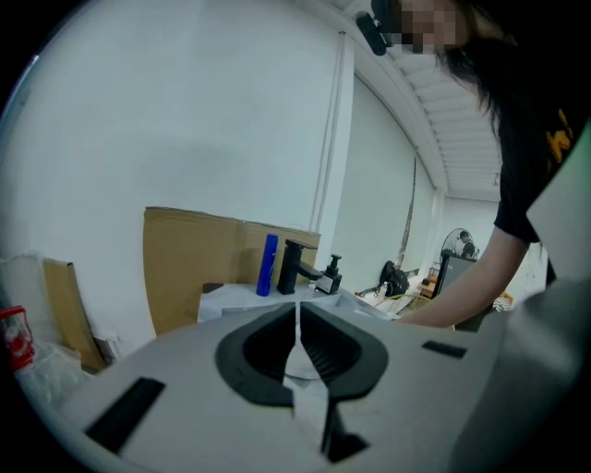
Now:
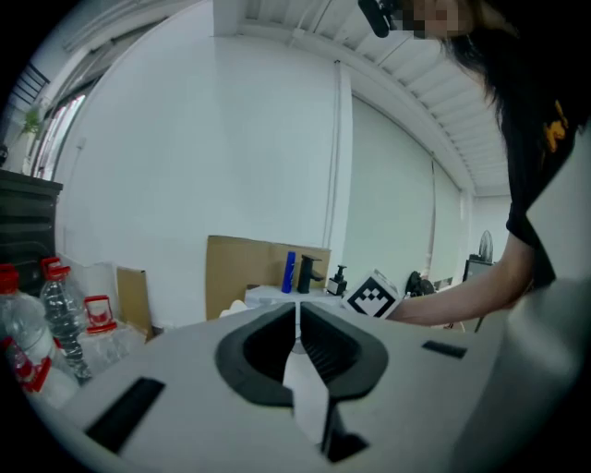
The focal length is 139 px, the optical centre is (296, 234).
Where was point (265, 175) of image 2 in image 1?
[241, 125]
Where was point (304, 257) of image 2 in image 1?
[289, 243]
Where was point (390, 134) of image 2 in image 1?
[382, 120]
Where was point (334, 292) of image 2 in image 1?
[327, 290]
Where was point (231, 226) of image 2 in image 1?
[181, 194]
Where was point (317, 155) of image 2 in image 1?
[311, 115]
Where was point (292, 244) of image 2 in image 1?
[269, 224]
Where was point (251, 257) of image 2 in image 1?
[210, 241]
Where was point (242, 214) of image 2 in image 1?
[200, 176]
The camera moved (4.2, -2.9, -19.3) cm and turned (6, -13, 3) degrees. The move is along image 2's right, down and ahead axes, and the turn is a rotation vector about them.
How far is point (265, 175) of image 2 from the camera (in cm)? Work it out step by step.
Same point in image 1: (241, 125)
Lens distortion: too large to triangulate
Depth ~ 64.1 cm
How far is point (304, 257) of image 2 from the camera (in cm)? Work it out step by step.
Same point in image 1: (289, 243)
Lens distortion: small
Corrected for the turn = (289, 243) rotated by (-6, 13, -3) degrees = (322, 258)
Disparity in x = 322 - 304 = 18 px
Pixels from centre = 322 - 296 = 26 px
Depth = (focal length * move right - pixels from centre * move ahead) / disparity = (139 * 4.2 - 26 * (-19.3)) / 18 = (583.8 - (-501.8)) / 18 = 1085.6 / 18 = 60.3 cm
